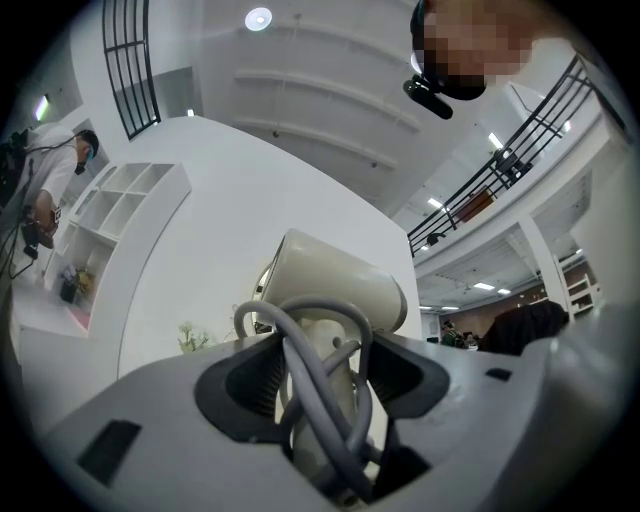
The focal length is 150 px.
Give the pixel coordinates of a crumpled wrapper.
Not visible
